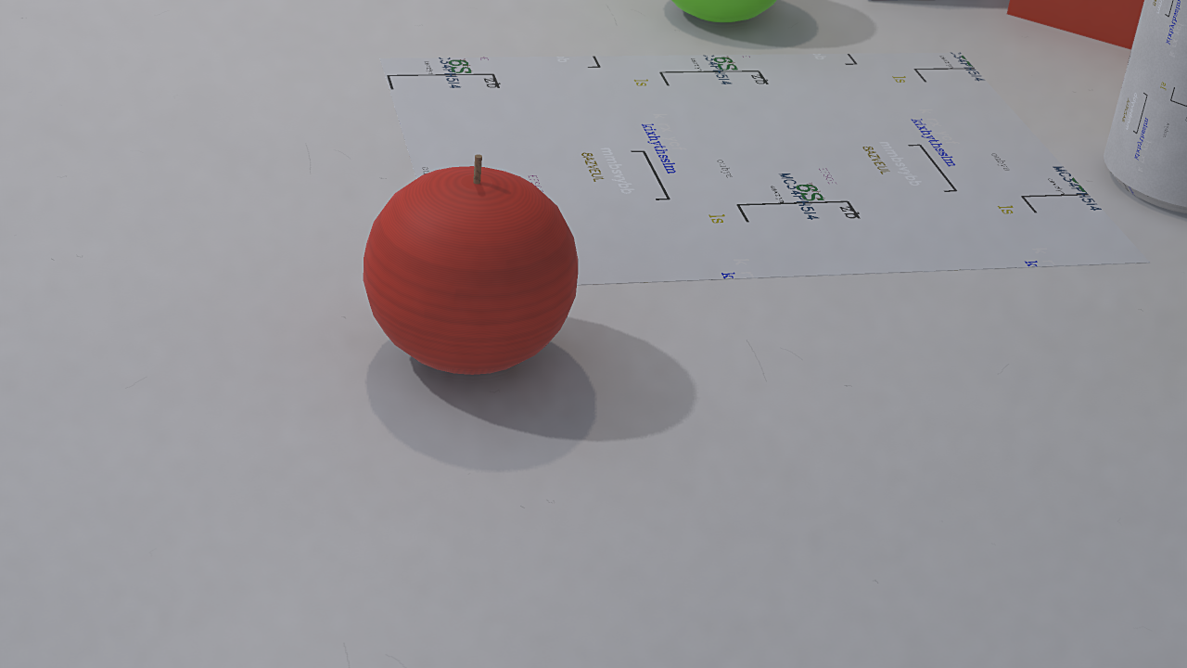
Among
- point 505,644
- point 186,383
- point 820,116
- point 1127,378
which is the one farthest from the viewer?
point 820,116

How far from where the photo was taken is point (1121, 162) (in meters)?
0.838

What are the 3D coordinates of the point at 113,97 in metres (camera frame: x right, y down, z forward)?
(-0.212, -0.104, 0.832)

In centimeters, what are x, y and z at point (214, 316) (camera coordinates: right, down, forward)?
(-13.9, -0.6, 69.1)

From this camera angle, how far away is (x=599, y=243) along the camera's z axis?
762 millimetres

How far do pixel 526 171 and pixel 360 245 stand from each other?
9.7cm

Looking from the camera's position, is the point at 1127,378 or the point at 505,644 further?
the point at 1127,378

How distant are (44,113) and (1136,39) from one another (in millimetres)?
476

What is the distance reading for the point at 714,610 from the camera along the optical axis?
57.7 cm

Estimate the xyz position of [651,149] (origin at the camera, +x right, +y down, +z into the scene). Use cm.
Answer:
(2.6, -8.2, 83.7)

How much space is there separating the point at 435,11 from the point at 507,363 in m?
0.341

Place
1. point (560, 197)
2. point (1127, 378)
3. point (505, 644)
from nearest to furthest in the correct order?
point (505, 644) < point (1127, 378) < point (560, 197)

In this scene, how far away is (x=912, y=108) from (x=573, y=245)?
0.974 feet

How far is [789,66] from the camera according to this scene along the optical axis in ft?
3.043

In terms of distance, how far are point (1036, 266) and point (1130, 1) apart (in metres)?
0.261

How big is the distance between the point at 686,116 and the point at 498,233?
25.6 cm

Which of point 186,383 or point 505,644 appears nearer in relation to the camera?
point 505,644

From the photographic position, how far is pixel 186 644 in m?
0.544

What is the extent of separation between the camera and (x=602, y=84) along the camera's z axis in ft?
2.918

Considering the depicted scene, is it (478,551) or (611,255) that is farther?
(611,255)

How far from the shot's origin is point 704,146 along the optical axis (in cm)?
84.5

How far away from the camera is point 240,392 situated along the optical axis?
65.2cm

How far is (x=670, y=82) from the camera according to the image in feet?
2.950
